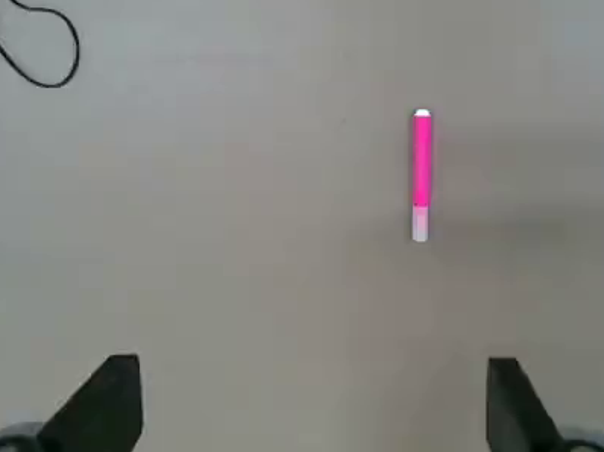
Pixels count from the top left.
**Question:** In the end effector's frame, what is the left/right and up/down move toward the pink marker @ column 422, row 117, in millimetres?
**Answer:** It's 73 mm right and 53 mm up in the gripper's frame.

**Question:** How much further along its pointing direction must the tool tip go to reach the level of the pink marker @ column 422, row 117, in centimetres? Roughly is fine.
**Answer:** Roughly 43 cm.

